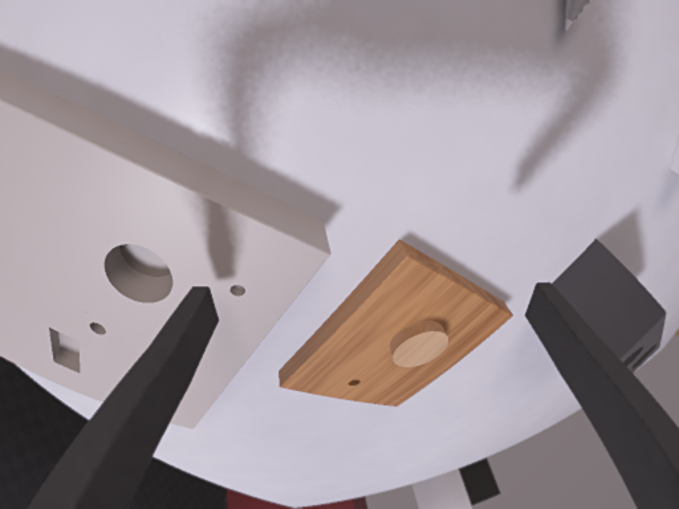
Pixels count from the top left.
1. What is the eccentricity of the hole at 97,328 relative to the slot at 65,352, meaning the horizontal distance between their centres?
4 cm
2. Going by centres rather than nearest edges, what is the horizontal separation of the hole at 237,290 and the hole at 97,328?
8 cm
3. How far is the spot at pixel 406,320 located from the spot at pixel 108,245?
14 cm
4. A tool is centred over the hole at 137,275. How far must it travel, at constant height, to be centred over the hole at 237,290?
4 cm
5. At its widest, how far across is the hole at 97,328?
1 cm
